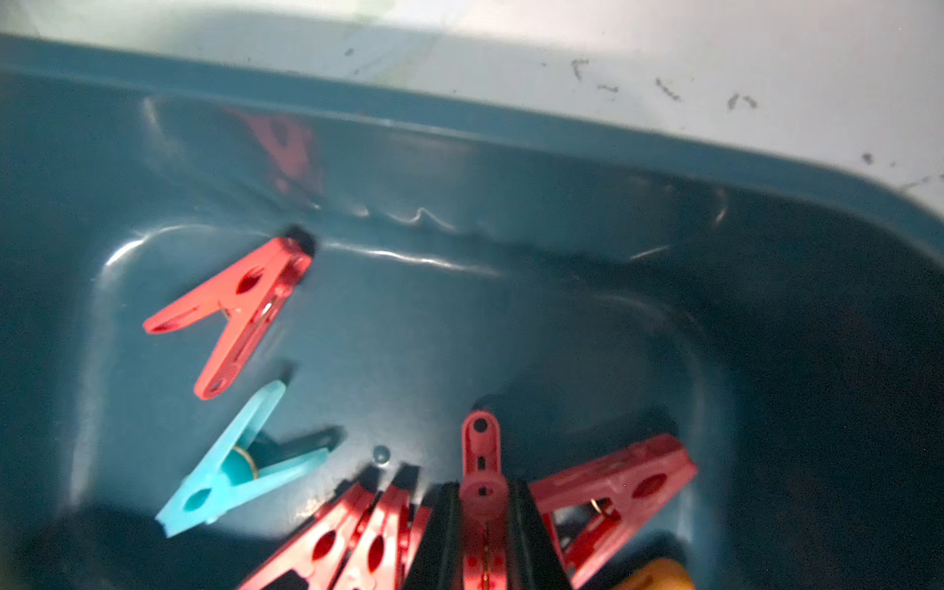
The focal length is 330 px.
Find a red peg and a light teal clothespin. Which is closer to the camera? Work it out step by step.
Red peg: pixel (483, 490), depth ~ 8.7 cm
Light teal clothespin: pixel (224, 482), depth ~ 10.9 cm
Compare the depths: 8.7 < 10.9
Answer: red peg
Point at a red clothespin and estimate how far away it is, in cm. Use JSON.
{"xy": [250, 289], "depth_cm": 11.1}
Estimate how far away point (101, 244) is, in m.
0.11
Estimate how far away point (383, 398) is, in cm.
11.6
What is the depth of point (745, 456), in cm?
10.4
